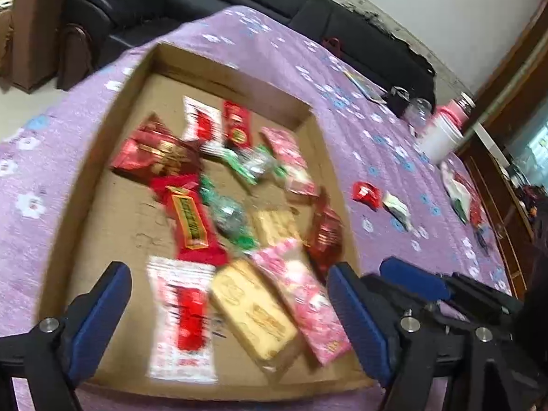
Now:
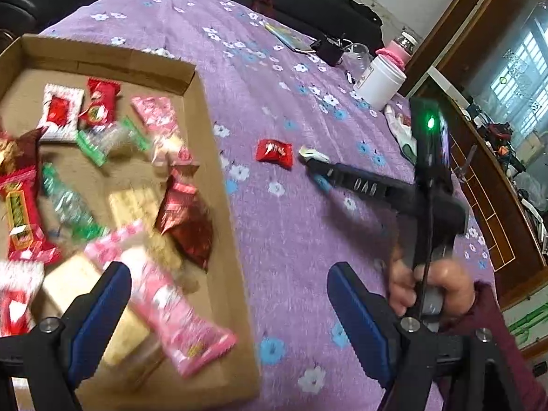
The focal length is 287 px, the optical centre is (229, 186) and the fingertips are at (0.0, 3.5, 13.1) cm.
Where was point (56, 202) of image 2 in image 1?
[217, 211]
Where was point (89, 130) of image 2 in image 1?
[234, 150]
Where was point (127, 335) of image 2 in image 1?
[281, 333]
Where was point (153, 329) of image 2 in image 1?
[303, 328]
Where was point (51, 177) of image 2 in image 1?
[209, 187]
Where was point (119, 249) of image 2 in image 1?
[282, 261]
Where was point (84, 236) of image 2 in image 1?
[242, 245]
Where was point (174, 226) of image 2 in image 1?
[325, 246]
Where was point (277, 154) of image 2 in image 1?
[369, 197]
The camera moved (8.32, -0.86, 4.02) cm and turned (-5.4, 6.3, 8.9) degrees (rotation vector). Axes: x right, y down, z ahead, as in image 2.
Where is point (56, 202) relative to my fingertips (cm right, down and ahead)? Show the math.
Same point in image 1: (217, 211)
Lens distortion: too large to triangulate
Depth by eye ≈ 15.9 cm
Right of the camera ≈ -11.1 cm
Down from the camera ≈ 1.0 cm
Offset = (right, down, depth) - fingertips = (-11.1, 1.0, 15.9) - (0.0, 3.5, 13.1) = (-11.1, -2.5, 2.8) cm
Between the fingers? no
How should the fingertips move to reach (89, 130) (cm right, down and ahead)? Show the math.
Same point in image 1: (234, 150)
Lens distortion: too large to triangulate
Depth by eye ≈ 20.7 cm
Right of the camera ≈ -11.3 cm
Down from the camera ≈ -4.5 cm
Offset = (right, down, depth) - fingertips = (-11.3, -4.5, 20.7) - (0.0, 3.5, 13.1) = (-11.3, -8.0, 7.6) cm
Between the fingers? no
